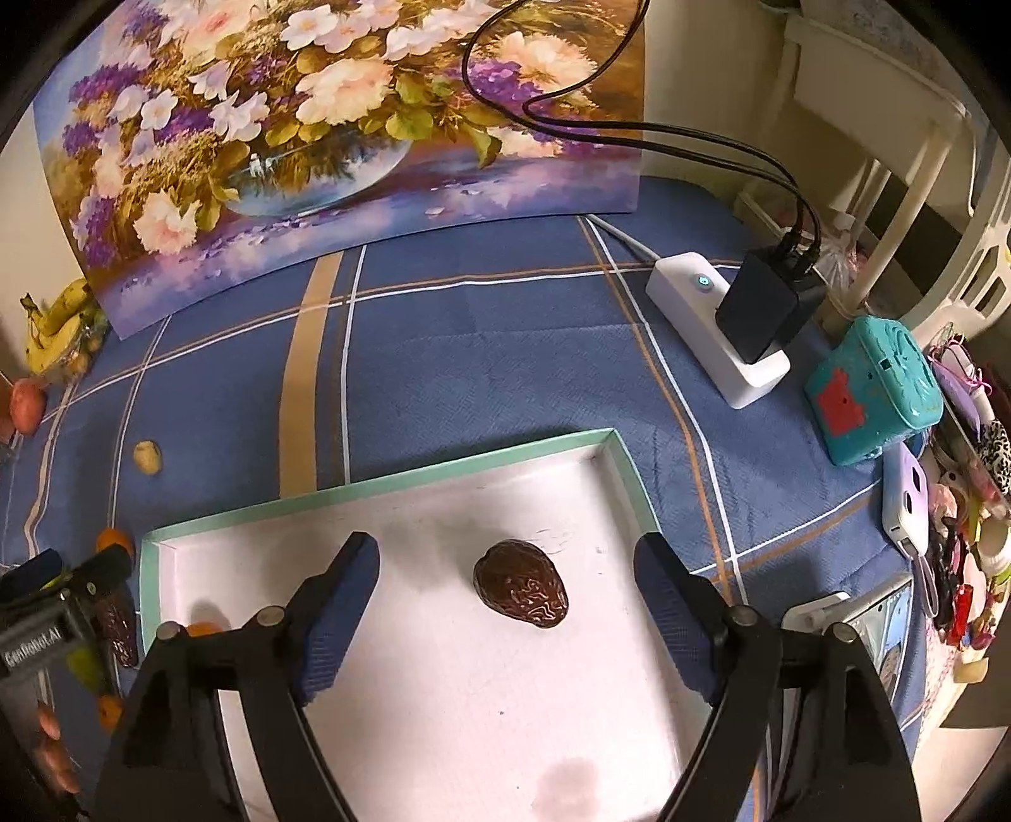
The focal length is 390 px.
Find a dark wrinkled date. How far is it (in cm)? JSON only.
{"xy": [517, 580], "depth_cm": 14.9}
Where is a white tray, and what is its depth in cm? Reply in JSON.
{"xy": [454, 709], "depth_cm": 14.8}
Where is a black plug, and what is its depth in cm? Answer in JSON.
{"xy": [774, 295], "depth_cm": 15.5}
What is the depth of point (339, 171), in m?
0.235
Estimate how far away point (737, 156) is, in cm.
30.8
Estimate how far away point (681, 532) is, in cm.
18.3
